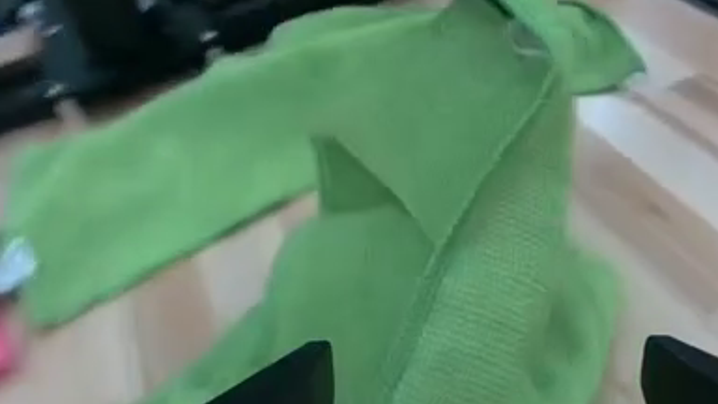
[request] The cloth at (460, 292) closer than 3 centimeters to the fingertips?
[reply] no
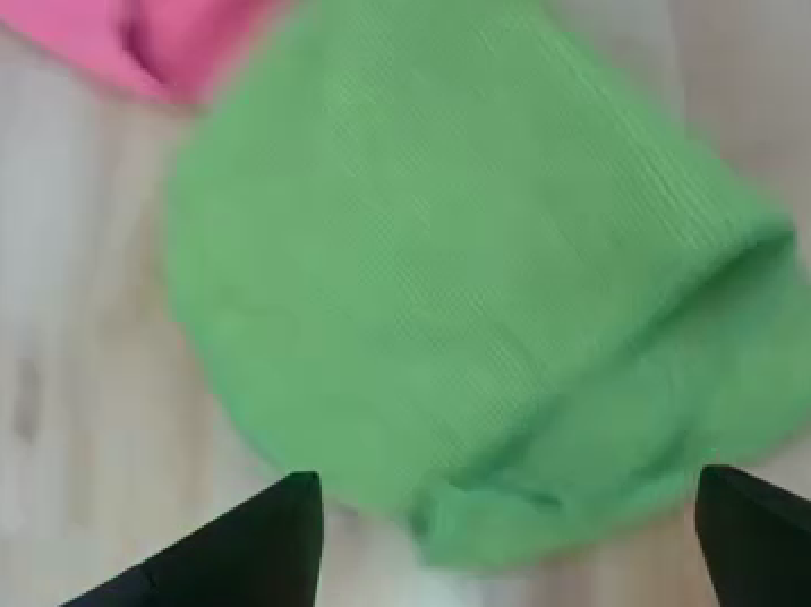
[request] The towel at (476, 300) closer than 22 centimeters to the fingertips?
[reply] yes
